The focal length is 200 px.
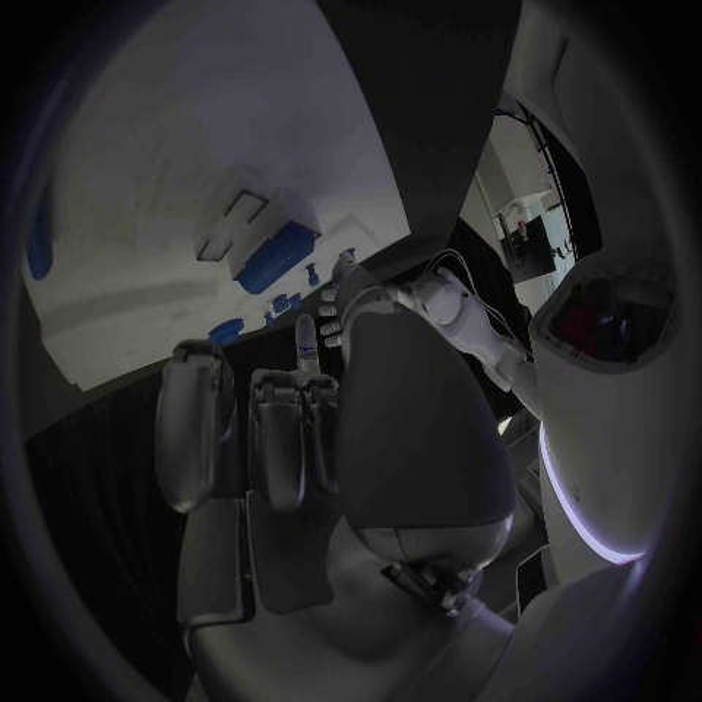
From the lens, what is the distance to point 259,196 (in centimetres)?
8.4

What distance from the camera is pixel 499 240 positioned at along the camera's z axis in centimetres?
107.9

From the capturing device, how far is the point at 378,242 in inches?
10.39

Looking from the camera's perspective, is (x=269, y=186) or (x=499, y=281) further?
(x=499, y=281)

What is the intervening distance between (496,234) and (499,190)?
0.841ft

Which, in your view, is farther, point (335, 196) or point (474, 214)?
point (474, 214)

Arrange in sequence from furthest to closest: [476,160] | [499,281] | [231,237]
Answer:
[499,281]
[476,160]
[231,237]

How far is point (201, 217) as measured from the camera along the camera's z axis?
0.09 metres

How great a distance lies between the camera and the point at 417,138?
100mm

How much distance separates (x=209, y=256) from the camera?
10.4 centimetres

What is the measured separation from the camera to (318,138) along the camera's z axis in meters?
0.08

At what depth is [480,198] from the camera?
105.9 centimetres

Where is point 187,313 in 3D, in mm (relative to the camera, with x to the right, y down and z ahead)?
(-152, -28, 153)

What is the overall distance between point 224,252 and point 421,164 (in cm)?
16.2

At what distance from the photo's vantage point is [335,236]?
0.608 feet

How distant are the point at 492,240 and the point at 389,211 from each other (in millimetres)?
1422

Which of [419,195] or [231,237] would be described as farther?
[419,195]

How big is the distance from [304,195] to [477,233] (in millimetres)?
1469

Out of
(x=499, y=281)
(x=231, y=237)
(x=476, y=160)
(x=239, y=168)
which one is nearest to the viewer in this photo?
(x=239, y=168)

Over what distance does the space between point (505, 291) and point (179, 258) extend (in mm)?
1552

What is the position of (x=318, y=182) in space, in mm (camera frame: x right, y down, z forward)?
(-18, -89, 112)

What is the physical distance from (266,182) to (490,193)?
160.8 cm

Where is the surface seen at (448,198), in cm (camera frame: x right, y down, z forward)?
(13.6, -16.1, 21.1)
